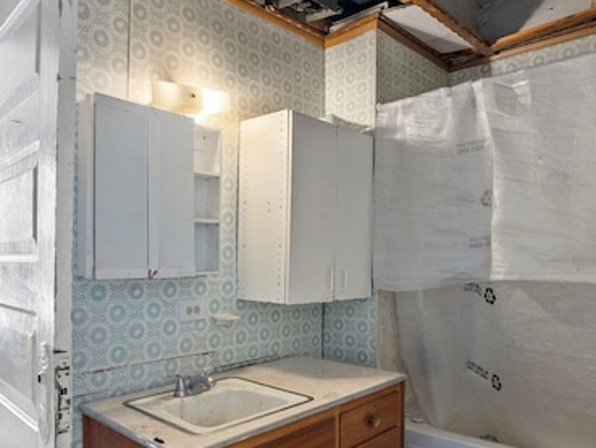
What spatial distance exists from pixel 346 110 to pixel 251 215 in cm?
88

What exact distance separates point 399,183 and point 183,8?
1.26m

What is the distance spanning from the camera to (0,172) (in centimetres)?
126

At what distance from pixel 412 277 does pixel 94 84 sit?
1608 millimetres

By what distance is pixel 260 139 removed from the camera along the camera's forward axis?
2103 millimetres

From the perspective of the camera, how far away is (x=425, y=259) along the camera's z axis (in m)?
2.24

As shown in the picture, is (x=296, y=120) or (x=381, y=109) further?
(x=381, y=109)

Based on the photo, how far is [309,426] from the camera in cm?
155

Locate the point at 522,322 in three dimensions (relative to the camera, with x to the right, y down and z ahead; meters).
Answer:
(1.02, 0.45, 2.11)

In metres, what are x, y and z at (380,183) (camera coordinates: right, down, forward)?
(0.42, -0.20, 2.41)

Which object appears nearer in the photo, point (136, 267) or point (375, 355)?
point (136, 267)

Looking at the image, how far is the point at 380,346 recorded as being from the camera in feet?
7.88

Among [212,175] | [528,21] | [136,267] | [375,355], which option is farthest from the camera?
[528,21]

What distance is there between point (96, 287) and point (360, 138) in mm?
1436

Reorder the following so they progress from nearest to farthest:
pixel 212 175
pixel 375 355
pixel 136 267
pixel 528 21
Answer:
pixel 136 267, pixel 212 175, pixel 375 355, pixel 528 21

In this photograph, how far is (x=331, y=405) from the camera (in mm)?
1634

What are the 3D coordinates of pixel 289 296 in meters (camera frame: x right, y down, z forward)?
(-0.04, 0.32, 1.98)

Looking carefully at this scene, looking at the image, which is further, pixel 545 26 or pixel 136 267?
pixel 545 26

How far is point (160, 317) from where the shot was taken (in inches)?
72.0

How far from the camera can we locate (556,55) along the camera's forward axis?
268 centimetres

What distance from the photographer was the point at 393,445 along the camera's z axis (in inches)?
76.7

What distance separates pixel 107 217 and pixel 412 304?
1.59 metres

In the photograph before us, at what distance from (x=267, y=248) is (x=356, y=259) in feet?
1.68
